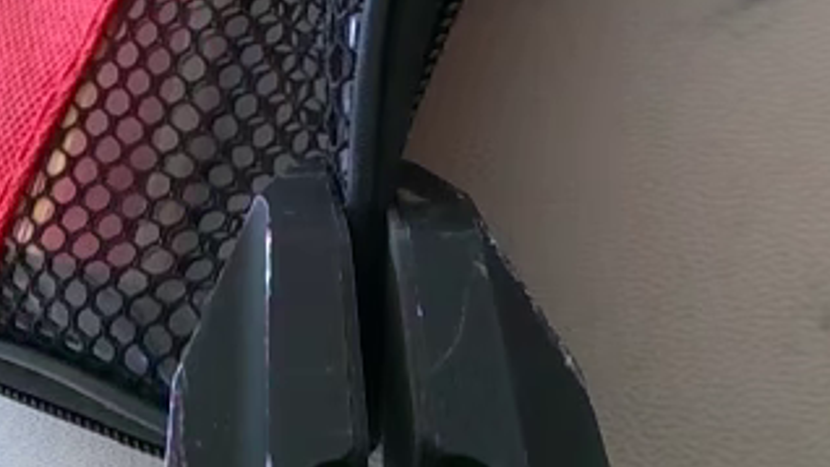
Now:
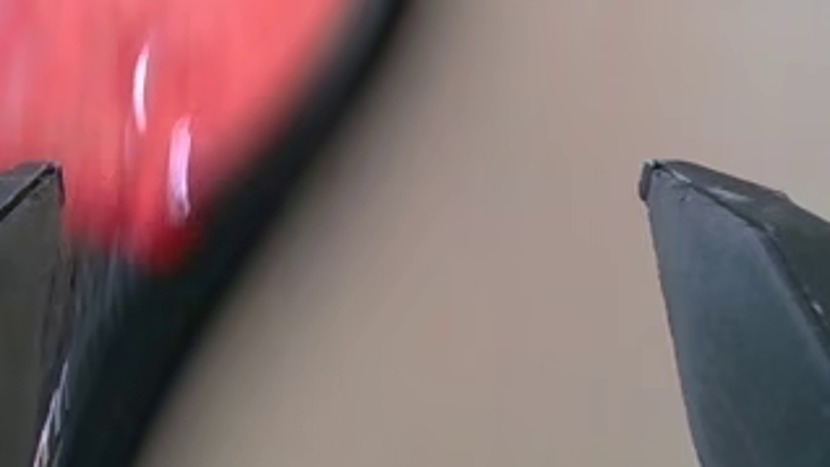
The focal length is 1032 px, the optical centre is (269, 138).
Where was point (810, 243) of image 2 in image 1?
on the gripper
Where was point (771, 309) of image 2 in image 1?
on the gripper
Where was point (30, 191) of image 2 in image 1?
on the gripper
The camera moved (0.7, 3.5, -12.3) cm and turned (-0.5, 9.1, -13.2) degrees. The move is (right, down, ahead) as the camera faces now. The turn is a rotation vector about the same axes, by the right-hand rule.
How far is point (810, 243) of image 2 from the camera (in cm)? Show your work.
Same point in image 1: it moves with the camera, so can't triangulate
Depth by eye ~ 9.4 cm
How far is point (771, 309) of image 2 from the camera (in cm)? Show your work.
Same point in image 1: it moves with the camera, so can't triangulate
Depth by eye ~ 9.3 cm
